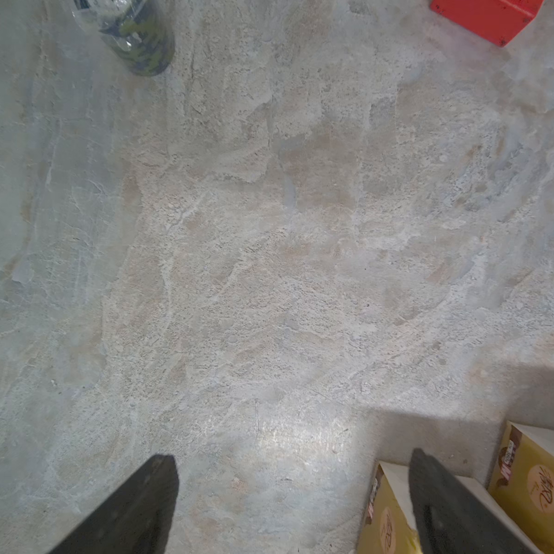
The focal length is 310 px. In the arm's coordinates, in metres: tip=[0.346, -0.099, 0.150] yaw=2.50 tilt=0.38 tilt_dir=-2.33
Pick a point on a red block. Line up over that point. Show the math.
Red block: pixel (496, 20)
Spot straight below the gripper: (288, 342)
Gap right in the image ≈ 0.131 m
Gap up in the image ≈ 0.197 m
Image right, in the arm's axes = (cos(yaw), sin(yaw)) = (cos(2.50), sin(2.50)) = (-0.801, 0.598)
Image up, in the arm's axes = (-sin(yaw), cos(yaw)) = (-0.598, -0.801)
Move = gap right × image right + gap up × image up = 0.131 × (-0.801, 0.598) + 0.197 × (-0.598, -0.801) = (-0.223, -0.079) m
New position = tip + move = (0.346, -0.099) + (-0.223, -0.079) = (0.123, -0.178) m
Distance to move = √((-0.223)² + (-0.079)²) = 0.237 m
Lined up before moving (within 0.02 m)? 0.237 ≥ 0.02, so no
